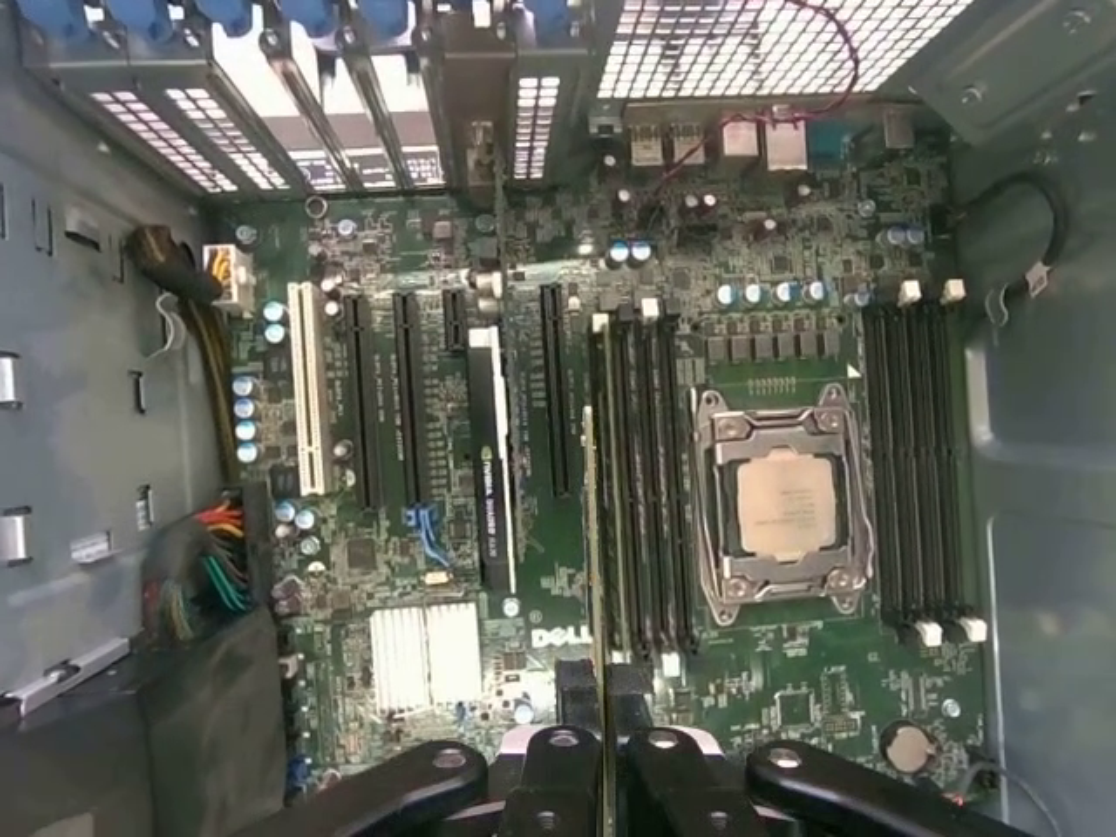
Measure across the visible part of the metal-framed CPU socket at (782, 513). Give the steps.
True size ≈ 8.2 cm
Edges: (778, 410), (787, 599)
Size in the image = √((787 - 778)² + (599 - 410)²) = 189 px
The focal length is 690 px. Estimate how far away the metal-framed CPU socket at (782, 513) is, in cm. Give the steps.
Distance = focal length · true size / size in the image = 690 · 8.2 / 189 = 29.9 cm
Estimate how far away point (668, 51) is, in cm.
22.8
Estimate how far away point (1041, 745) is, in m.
0.285
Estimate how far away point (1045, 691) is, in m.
0.280
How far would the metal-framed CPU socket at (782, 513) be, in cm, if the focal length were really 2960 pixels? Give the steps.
Distance = focal length · true size / size in the image = 2960 · 8.2 / 189 = 128.4 cm
